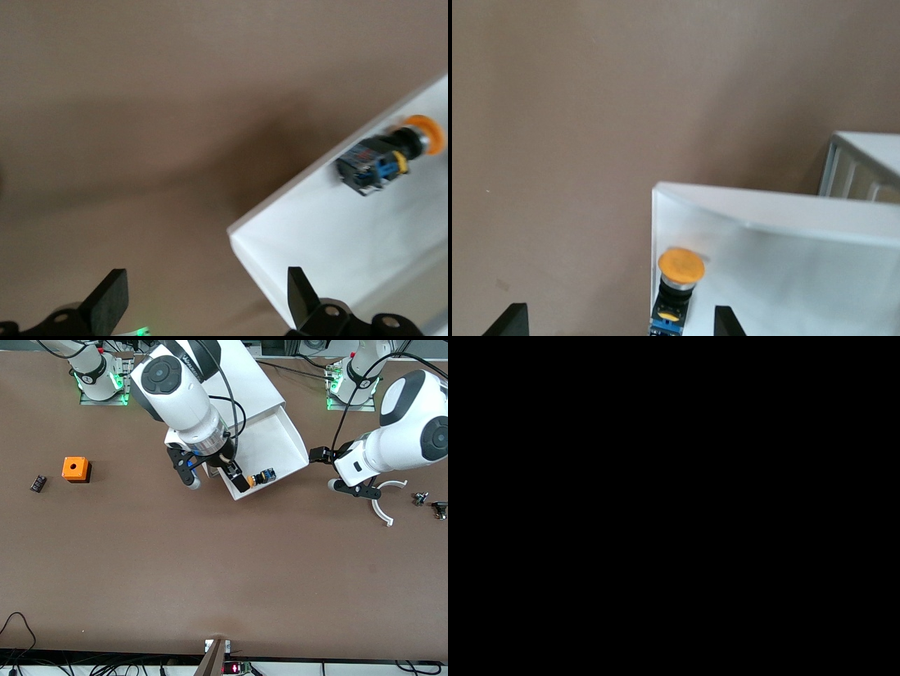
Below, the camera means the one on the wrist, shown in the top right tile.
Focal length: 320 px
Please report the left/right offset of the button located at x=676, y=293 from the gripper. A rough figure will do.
right 4 cm
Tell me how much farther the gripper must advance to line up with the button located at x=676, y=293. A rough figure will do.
approx. 10 cm
